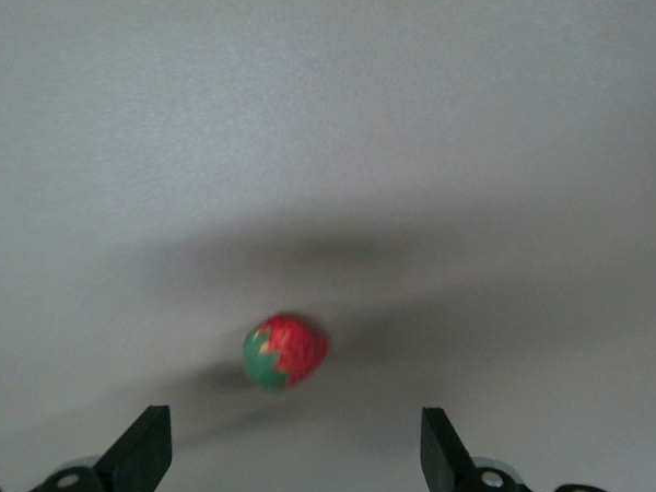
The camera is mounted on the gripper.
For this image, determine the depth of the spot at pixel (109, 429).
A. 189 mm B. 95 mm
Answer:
A. 189 mm
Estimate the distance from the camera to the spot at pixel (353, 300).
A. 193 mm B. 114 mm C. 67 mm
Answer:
A. 193 mm
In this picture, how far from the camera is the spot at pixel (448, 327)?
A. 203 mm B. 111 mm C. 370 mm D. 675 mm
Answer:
A. 203 mm
